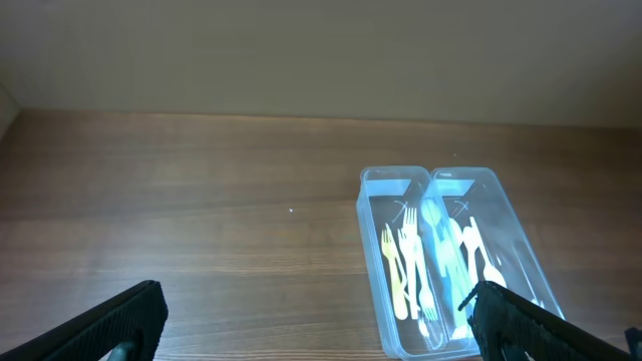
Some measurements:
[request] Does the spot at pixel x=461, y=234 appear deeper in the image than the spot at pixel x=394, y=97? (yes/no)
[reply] no
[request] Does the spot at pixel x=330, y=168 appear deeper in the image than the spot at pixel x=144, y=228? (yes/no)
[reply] yes
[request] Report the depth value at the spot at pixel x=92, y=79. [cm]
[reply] 65.9 centimetres
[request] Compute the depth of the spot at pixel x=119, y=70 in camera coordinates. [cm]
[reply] 64.4 centimetres
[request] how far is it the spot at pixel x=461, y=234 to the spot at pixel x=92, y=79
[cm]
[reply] 81.1 centimetres
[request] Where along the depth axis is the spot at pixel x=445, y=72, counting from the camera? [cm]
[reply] 69.5 centimetres
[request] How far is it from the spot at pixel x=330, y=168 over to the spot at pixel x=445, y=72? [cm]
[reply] 32.2 centimetres
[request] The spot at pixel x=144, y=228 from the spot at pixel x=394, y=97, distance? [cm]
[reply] 58.7 centimetres
